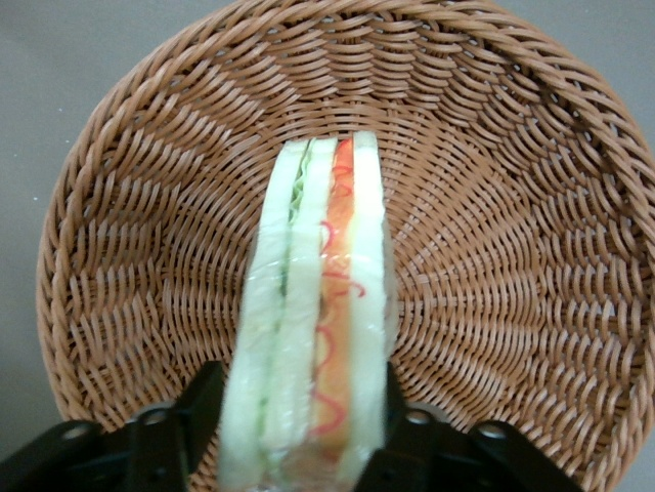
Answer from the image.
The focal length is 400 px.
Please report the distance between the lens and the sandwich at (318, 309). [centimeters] 13.4 cm
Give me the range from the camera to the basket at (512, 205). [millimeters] 211 mm
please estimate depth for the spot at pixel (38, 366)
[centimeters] 24.4 cm
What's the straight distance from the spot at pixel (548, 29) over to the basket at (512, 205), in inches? 3.9 in
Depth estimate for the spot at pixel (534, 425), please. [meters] 0.214 m
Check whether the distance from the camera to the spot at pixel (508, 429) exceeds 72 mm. yes
